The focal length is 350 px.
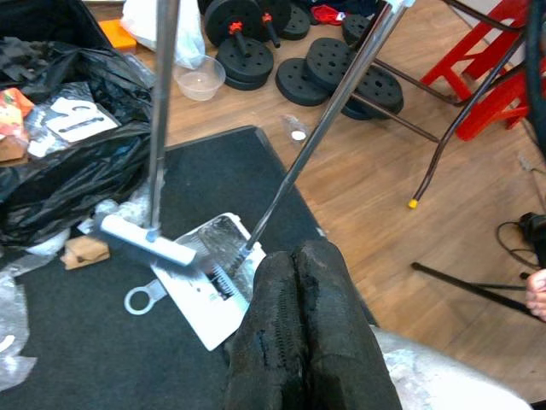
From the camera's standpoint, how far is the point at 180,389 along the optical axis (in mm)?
713

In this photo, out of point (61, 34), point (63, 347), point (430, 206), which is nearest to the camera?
point (63, 347)

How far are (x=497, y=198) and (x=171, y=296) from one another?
1153mm

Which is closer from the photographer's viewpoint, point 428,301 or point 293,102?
point 428,301

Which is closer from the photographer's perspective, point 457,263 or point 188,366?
point 188,366

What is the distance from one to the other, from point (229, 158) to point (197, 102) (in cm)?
21.8

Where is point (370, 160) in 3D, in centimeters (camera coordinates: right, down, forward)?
(30.5, -15.1, 116.0)

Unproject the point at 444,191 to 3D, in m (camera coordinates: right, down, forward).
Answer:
(0.569, -0.046, 1.189)

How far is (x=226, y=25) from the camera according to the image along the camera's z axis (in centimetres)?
108.4

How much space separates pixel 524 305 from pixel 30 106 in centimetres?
109.1

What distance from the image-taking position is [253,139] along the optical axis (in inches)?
41.35

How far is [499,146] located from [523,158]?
0.109 m

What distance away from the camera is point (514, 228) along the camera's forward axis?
1.197m

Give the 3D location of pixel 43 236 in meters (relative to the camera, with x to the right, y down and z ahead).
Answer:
(-0.489, 0.064, 0.700)

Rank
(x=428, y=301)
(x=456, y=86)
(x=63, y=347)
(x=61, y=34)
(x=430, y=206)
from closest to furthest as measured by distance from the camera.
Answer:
(x=63, y=347) → (x=61, y=34) → (x=428, y=301) → (x=430, y=206) → (x=456, y=86)

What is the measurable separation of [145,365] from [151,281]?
0.176m

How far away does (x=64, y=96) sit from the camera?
30.52 inches

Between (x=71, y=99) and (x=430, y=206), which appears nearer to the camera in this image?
(x=71, y=99)

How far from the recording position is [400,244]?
3.438ft

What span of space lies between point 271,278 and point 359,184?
106.2 centimetres

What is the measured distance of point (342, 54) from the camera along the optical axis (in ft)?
4.071

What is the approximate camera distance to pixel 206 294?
0.809 m

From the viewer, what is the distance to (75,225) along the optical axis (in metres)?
0.778
